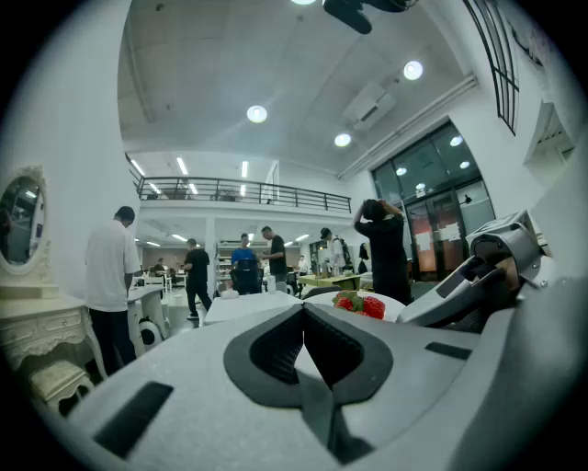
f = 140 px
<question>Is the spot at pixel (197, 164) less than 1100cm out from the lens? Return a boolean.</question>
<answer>true</answer>
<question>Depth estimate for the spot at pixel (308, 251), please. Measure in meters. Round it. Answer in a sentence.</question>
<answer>The z-distance from the camera to the spot at pixel (308, 251) is 7.85m.</answer>
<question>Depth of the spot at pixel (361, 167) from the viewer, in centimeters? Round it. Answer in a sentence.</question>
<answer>The spot at pixel (361, 167) has a depth from the camera of 540cm.</answer>
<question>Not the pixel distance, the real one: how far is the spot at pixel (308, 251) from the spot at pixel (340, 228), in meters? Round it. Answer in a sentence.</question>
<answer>The actual distance between the spot at pixel (308, 251) and the spot at pixel (340, 228) is close to 2.56m.</answer>
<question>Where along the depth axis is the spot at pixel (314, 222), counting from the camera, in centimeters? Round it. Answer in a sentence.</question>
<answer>Seen from the camera, the spot at pixel (314, 222) lies at a depth of 493cm.</answer>
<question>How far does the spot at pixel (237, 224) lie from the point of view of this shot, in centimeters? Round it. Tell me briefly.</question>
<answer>The spot at pixel (237, 224) sits 429cm from the camera.</answer>
